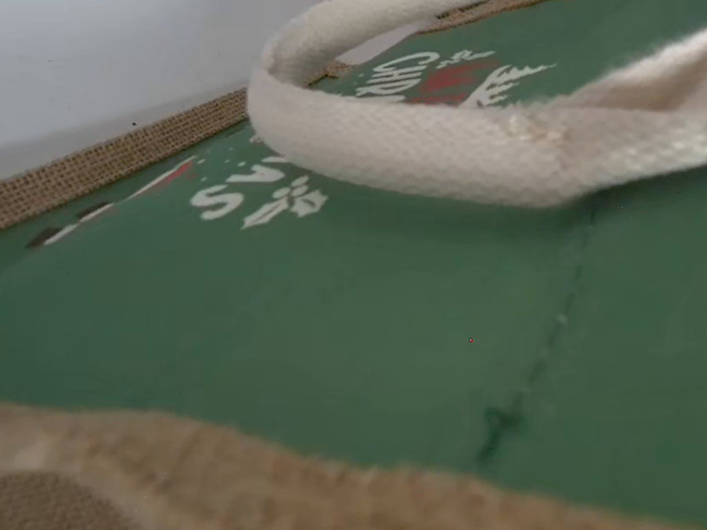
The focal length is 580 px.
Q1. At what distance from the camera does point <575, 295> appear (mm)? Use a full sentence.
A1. From the viewpoint of this photo, point <575, 295> is 62 mm away.

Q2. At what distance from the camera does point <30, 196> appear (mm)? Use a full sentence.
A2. From the viewpoint of this photo, point <30, 196> is 285 mm away.

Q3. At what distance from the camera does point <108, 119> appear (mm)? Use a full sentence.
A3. From the viewpoint of this photo, point <108, 119> is 317 mm away.

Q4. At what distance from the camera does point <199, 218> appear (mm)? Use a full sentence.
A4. From the viewpoint of this photo, point <199, 218> is 123 mm away.

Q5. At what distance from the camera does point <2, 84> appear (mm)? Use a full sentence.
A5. From the viewpoint of this photo, point <2, 84> is 310 mm away.

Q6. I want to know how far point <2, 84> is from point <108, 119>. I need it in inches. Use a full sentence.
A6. The distance separating point <2, 84> and point <108, 119> is roughly 1.8 in.

